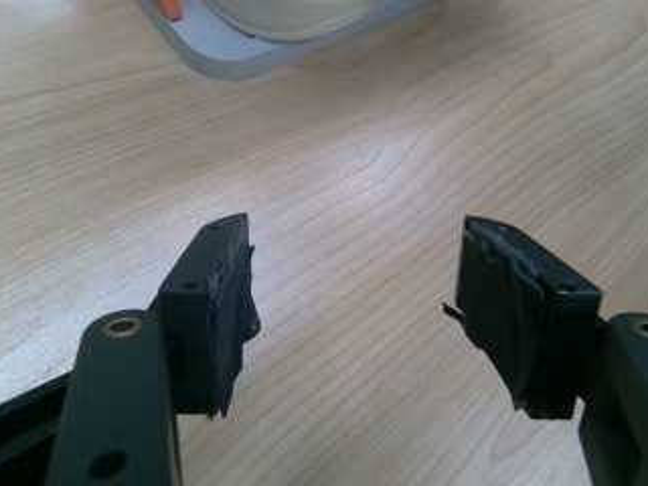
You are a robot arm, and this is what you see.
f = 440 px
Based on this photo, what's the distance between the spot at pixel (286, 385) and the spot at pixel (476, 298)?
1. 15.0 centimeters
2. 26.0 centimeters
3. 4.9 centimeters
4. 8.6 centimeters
4
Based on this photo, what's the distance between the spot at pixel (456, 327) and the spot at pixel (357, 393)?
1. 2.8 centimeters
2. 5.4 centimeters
2
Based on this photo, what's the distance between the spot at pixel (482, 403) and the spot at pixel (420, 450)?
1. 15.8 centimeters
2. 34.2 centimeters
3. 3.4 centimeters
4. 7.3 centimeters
3
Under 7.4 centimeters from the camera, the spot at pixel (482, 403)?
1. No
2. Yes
1
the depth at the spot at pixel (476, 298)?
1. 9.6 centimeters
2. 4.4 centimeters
1
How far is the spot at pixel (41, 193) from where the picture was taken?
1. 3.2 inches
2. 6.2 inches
2
